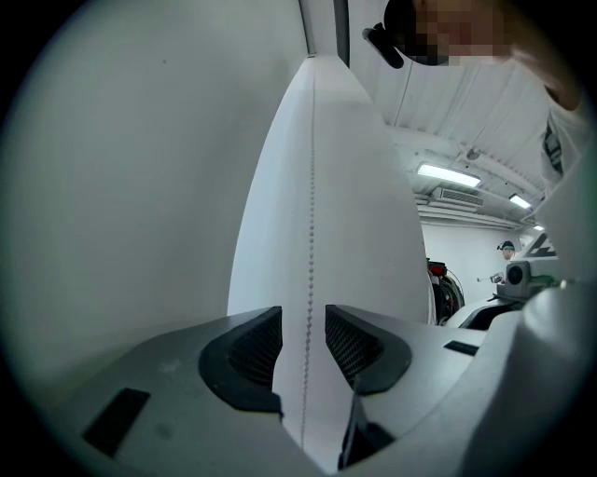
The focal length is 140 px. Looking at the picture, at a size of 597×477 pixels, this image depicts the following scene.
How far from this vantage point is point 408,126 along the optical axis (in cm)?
108.7

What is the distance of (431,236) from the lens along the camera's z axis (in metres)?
2.248

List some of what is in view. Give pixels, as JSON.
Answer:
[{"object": "smooth white wall", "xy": [354, 187]}]

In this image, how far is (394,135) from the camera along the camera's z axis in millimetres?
1187

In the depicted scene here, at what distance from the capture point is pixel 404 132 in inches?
45.07
